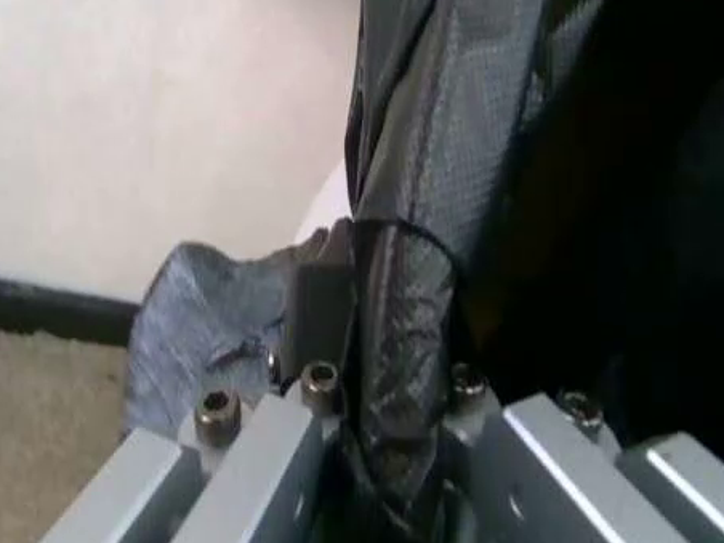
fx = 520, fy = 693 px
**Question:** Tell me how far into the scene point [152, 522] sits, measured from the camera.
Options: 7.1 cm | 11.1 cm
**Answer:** 7.1 cm

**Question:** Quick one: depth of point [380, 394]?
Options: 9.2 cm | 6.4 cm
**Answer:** 9.2 cm

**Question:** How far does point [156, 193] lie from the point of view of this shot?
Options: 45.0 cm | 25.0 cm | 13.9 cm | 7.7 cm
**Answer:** 45.0 cm

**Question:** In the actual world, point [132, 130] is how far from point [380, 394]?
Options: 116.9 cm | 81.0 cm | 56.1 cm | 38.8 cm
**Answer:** 38.8 cm

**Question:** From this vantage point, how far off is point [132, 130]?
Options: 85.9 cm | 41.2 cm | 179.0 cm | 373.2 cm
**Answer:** 41.2 cm

